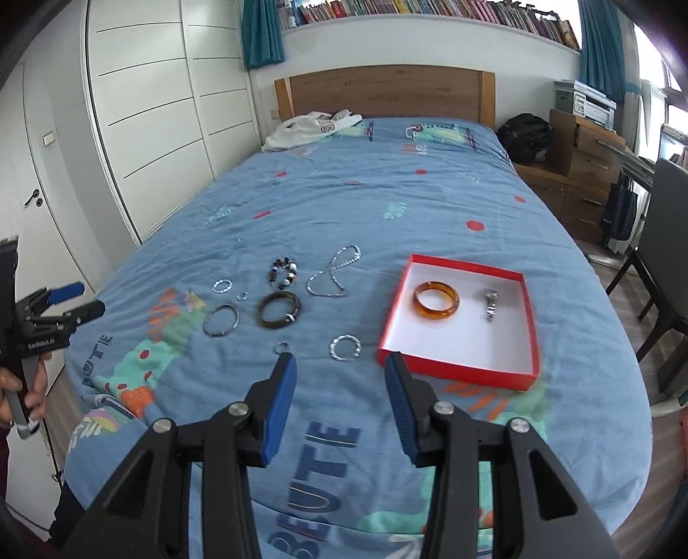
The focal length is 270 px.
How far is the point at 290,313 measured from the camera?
1.345 feet

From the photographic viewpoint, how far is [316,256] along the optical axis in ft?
1.671

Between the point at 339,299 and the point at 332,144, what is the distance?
113.6cm

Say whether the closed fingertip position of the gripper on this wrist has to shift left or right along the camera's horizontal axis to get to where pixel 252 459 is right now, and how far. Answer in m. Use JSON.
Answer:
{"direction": "left", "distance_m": 0.026}

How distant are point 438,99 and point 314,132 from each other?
867 mm

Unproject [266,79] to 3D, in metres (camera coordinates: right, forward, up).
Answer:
(-0.579, 1.535, 1.657)

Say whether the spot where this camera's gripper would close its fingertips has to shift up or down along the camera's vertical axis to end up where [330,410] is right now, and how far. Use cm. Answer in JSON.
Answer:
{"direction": "down", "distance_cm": 10.7}

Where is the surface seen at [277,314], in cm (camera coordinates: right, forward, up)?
(-10.1, 41.9, -4.0)

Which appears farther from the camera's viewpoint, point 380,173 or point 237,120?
point 237,120

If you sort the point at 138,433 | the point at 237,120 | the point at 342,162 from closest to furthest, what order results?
the point at 138,433 < the point at 342,162 < the point at 237,120

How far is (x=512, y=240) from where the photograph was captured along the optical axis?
19.36 inches

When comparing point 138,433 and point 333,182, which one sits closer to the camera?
point 138,433

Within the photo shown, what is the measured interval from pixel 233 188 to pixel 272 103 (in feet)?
4.353

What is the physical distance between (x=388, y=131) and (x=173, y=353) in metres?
1.424

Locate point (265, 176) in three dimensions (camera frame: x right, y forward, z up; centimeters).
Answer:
(-30.6, 97.7, 46.2)

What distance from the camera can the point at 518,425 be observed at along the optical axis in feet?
0.202

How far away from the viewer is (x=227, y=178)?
3.640 ft

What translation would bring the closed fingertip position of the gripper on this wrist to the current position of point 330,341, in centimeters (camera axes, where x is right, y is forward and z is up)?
(-1.5, 23.5, -3.6)

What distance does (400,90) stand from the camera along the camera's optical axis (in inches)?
53.28

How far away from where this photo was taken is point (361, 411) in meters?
0.286

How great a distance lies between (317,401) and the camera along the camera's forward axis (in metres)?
0.303

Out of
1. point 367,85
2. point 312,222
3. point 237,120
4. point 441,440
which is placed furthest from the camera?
point 237,120

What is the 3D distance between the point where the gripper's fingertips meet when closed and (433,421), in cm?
6.4

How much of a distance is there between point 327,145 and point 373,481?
1.419m

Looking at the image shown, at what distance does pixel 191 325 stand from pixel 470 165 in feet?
3.600

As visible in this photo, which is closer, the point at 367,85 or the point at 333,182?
the point at 333,182

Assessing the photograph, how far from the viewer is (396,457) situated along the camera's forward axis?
0.787 feet
